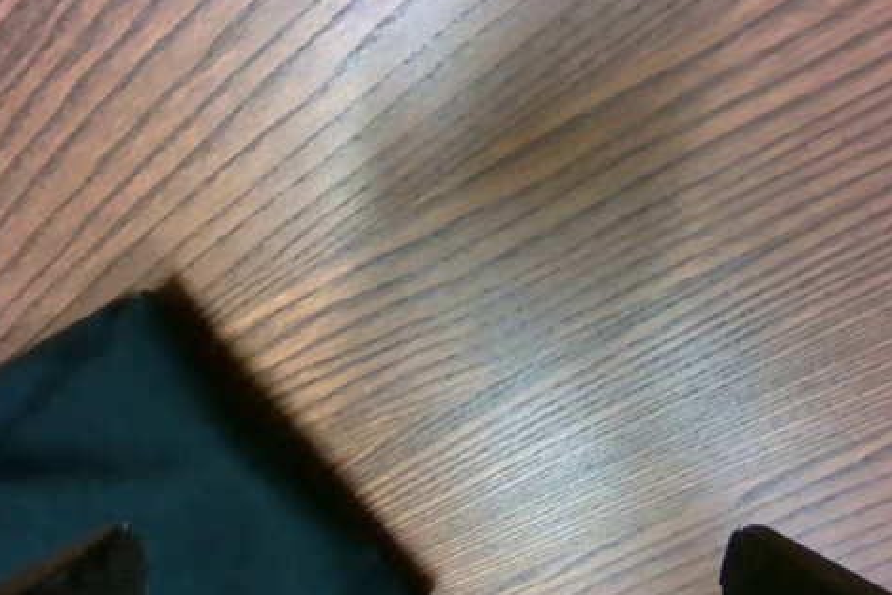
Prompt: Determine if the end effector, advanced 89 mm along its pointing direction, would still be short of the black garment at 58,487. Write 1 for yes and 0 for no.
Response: 1

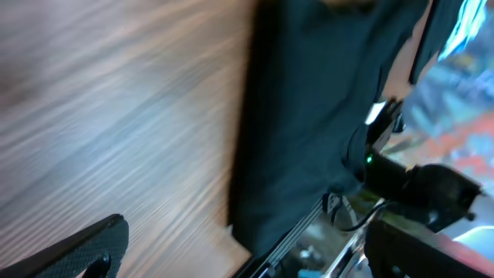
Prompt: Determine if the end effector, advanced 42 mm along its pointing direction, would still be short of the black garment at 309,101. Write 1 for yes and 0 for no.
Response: 1

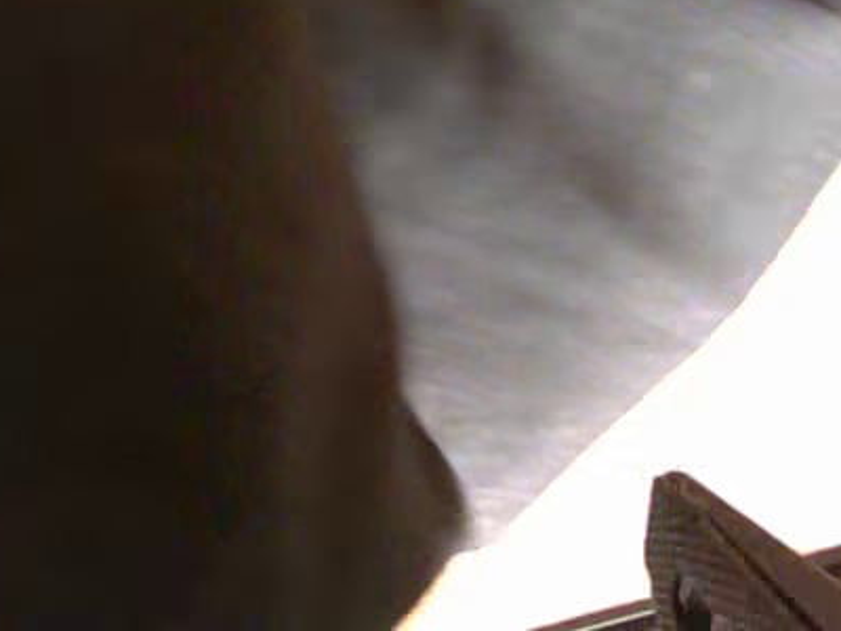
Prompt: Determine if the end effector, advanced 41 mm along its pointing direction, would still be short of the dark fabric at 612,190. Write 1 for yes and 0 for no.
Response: 1

